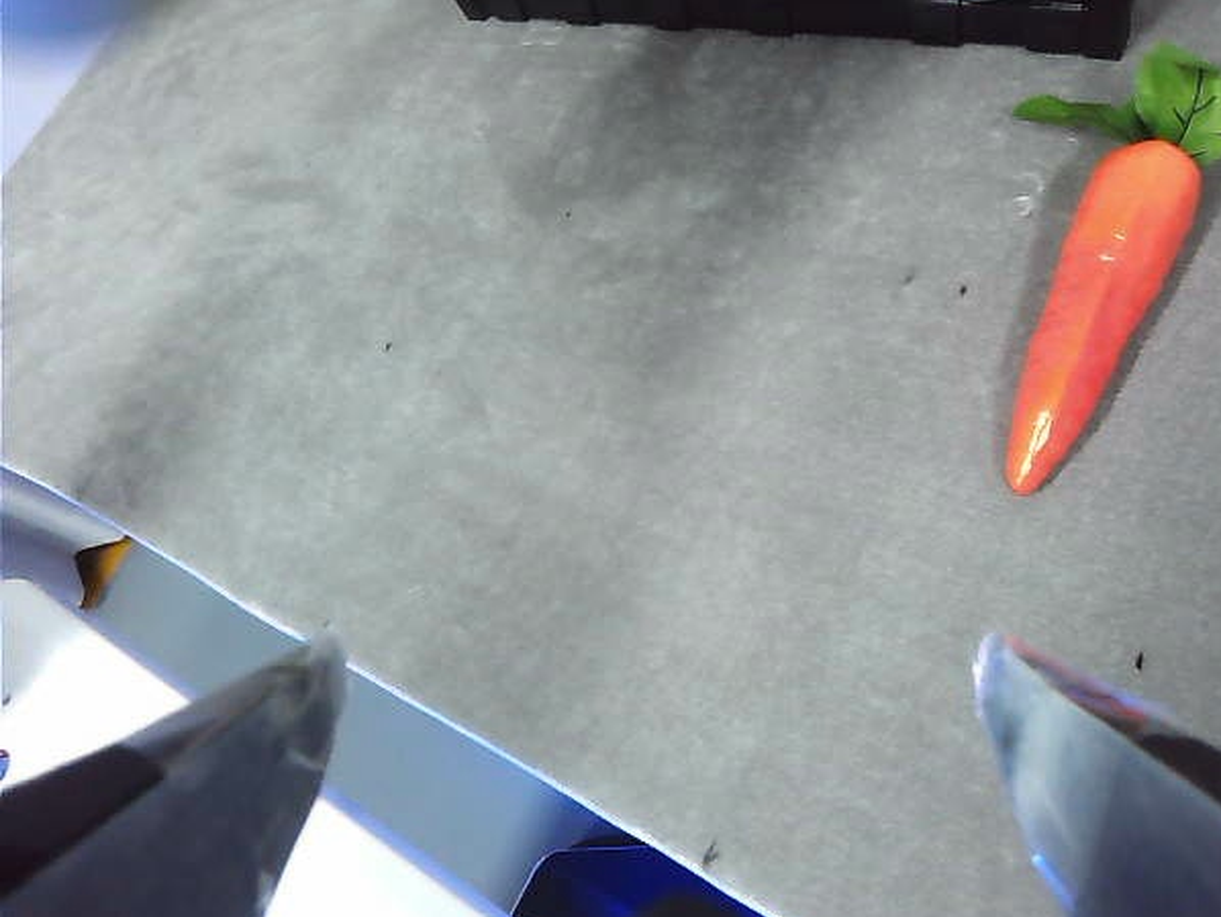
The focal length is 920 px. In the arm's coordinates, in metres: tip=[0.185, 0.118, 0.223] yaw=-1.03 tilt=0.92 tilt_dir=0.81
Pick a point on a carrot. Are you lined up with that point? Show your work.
Carrot: at (1136, 211)
Spot straight below the gripper: (873, 851)
Gap right in the image: about 0.121 m
Gap up in the image: about 0.206 m
Image right, in the arm's axes = (cos(yaw), sin(yaw)) = (cos(-1.03), sin(-1.03)) = (0.515, -0.857)
Image up, in the arm's axes = (-sin(yaw), cos(yaw)) = (0.857, 0.515)
Move = gap right * image right + gap up * image up = 0.121 * (0.515, -0.857) + 0.206 * (0.857, 0.515) = (0.239, 0.002) m
Goal = tip + move = (0.185, 0.118) + (0.239, 0.002) = (0.424, 0.120) m
Length of the move = sqrt(0.239^2 + 0.002^2) = 0.239 m
Lined up (within 0.02 m)? 0.239 >= 0.02, so no
